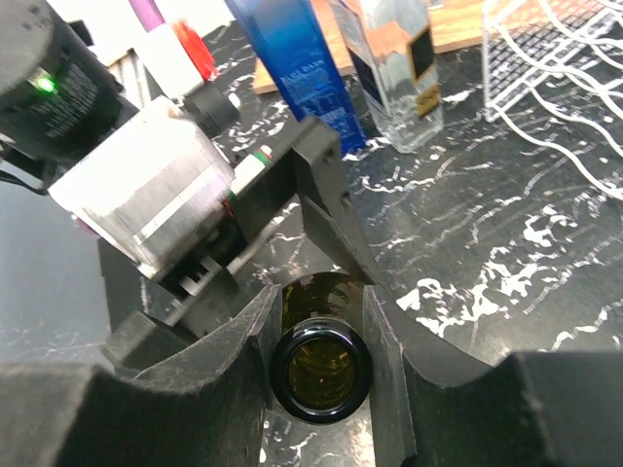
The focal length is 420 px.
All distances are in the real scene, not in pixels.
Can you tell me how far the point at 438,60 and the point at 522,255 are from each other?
0.274 metres

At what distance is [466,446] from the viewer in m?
0.051

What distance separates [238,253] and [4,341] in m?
0.517

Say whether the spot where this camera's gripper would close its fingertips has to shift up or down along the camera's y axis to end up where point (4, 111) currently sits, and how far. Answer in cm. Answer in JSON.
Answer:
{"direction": "up", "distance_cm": 6.5}

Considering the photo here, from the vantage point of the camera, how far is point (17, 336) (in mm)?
580

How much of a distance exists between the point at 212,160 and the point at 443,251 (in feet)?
1.059

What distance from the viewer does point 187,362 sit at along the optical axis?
0.081 meters

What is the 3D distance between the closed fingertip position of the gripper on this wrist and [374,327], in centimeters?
3.2

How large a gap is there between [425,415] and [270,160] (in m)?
0.147

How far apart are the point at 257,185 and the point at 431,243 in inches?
10.86

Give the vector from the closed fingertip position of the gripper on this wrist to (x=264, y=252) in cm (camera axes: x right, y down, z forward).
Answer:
(-5.9, 0.1, 34.2)

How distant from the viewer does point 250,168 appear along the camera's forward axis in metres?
0.189

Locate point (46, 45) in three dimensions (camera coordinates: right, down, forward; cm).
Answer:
(-9.6, -6.8, 15.6)

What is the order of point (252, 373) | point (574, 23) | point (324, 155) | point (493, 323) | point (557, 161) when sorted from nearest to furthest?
point (252, 373)
point (324, 155)
point (493, 323)
point (557, 161)
point (574, 23)

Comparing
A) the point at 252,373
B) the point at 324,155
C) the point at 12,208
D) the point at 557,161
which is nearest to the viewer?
the point at 252,373

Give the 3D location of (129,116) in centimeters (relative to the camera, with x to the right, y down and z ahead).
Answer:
(-8.7, -5.6, 20.6)

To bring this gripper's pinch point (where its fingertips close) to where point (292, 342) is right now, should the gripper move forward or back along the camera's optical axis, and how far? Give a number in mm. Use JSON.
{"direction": "back", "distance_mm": 24}

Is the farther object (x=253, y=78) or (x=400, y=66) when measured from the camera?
(x=253, y=78)

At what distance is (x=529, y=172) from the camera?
1.364 ft

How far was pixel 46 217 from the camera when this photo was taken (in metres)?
0.666

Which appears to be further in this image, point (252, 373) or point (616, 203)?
point (616, 203)

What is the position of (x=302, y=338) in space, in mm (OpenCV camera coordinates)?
(-3, 31, 124)

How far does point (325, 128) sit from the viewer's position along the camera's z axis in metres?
0.198

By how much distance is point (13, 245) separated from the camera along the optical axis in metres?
0.666

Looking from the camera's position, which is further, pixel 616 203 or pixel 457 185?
pixel 457 185

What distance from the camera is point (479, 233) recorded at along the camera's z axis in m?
0.409

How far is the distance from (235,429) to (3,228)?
2.577 ft
